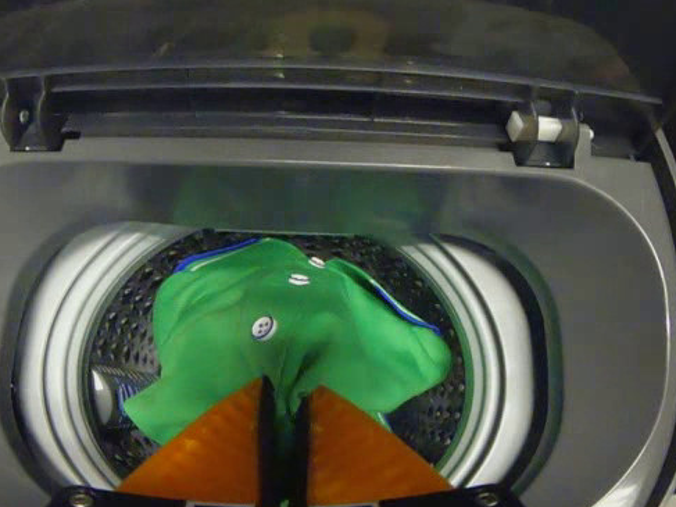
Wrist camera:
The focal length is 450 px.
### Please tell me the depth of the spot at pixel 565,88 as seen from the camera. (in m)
Its depth is about 0.158 m.

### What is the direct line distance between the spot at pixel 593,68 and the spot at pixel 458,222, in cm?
About 10.4 cm apart.

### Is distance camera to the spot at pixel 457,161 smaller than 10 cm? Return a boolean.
false

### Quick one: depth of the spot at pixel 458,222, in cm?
Looks like 21.4 cm.

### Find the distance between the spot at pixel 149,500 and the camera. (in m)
I'd estimate 0.072 m.

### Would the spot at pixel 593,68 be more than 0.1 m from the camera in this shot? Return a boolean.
true

